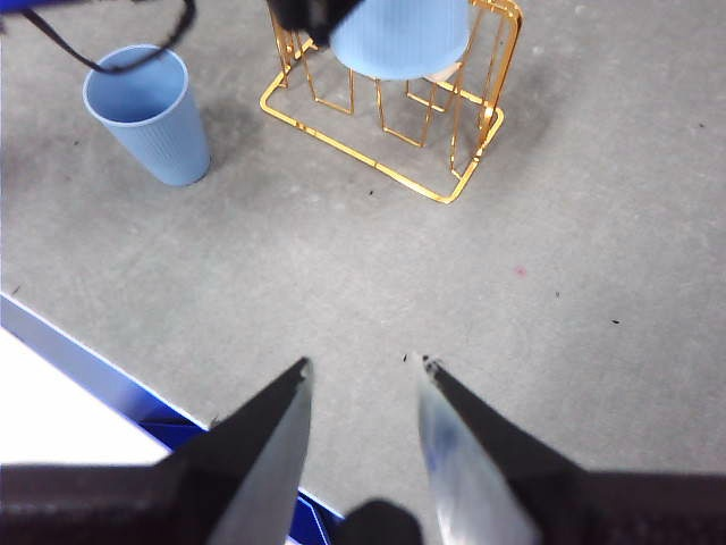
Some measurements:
Compared with panning right, does panning the camera left carry more or less chance of the standing cup at pixel <148, 107> blocking the middle of the view?
1: less 2: more

2: more

Scanning the image from left to right, is the standing cup at pixel <148, 107> passed before the held cup at pixel <398, 34>?
1: yes 2: no

1: yes

